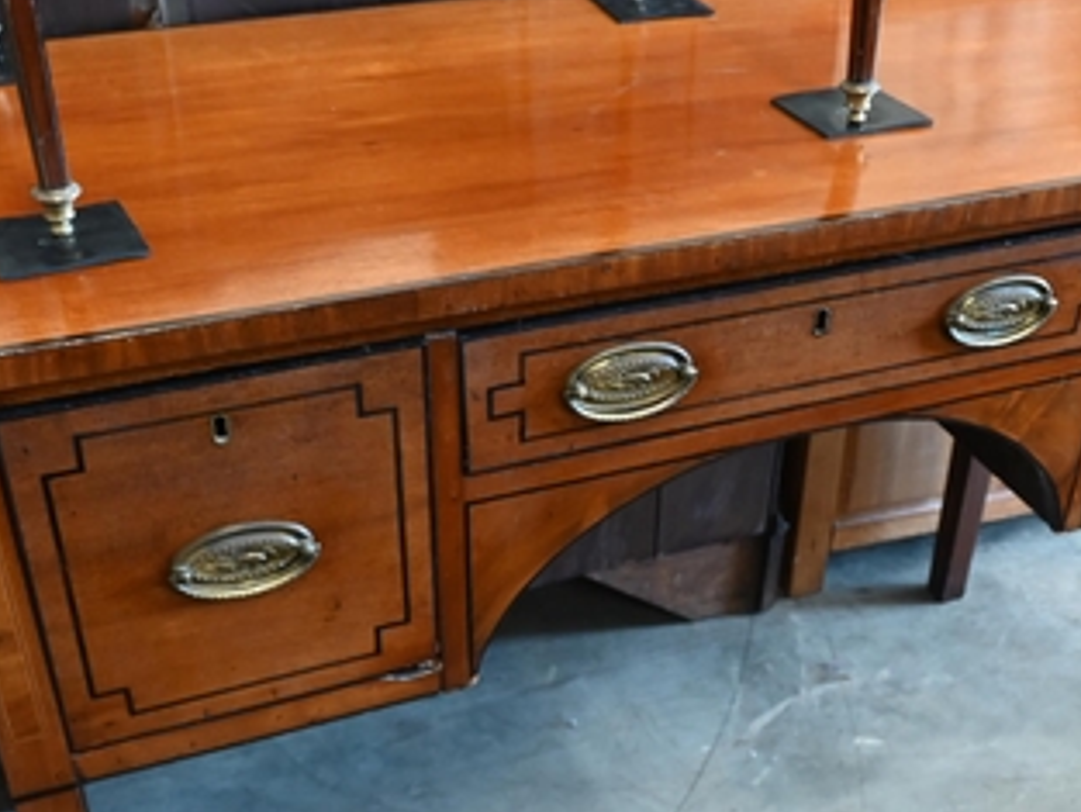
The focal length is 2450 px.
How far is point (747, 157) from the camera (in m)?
1.788
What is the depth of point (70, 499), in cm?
158.1
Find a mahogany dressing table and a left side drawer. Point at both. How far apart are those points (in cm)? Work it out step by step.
Mahogany dressing table: pixel (606, 326), depth ≈ 169.0 cm
Left side drawer: pixel (226, 540), depth ≈ 164.2 cm
Gap in the image plane ≈ 29.3 cm
Depth gap = 169.0 - 164.2 = 4.8 cm
Distance = √(gap in the image plane² + depth gap²) = √(29.3² + 4.8²) = 29.7 cm
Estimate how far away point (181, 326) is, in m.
1.538
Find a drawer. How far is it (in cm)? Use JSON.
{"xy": [789, 347], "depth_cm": 178.0}
